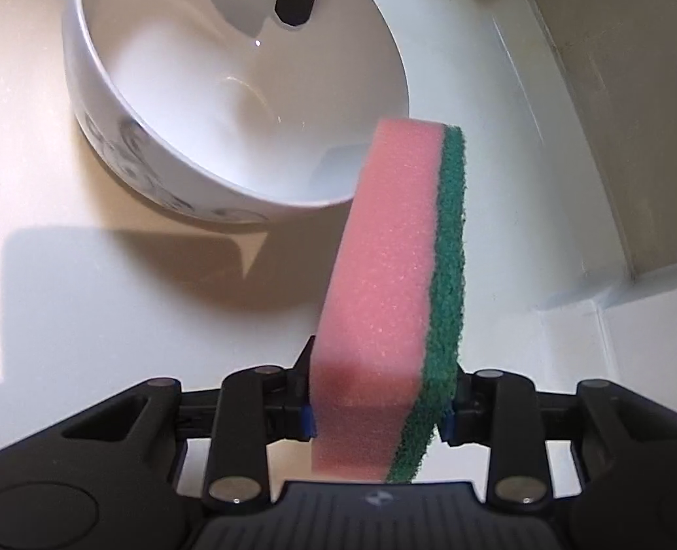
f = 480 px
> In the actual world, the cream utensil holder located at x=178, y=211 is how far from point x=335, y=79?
The camera can't see the cream utensil holder from here.
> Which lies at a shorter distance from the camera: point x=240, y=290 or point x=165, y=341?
Point x=165, y=341 sits closer.
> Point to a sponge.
x=398, y=295
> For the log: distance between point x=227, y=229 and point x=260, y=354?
~6.1cm
